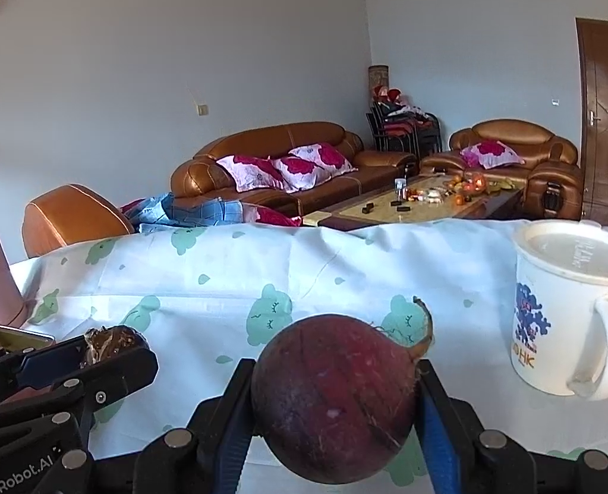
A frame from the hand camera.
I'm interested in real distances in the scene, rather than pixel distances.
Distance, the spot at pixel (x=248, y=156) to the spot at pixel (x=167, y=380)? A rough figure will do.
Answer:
Roughly 2.5 m.
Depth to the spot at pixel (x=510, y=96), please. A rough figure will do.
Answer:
The depth is 3.3 m.
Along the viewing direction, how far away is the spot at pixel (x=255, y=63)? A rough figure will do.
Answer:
3.1 m or so.
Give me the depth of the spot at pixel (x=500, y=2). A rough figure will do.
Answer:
3.0 m.
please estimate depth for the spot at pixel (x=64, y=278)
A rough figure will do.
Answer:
It's roughly 0.4 m from the lens.
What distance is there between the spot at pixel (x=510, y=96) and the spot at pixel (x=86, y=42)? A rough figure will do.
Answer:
About 4.0 m apart.
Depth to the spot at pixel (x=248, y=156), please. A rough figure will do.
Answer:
About 2.6 m from the camera.
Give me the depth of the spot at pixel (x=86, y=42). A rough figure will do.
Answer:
2.0 m or so.
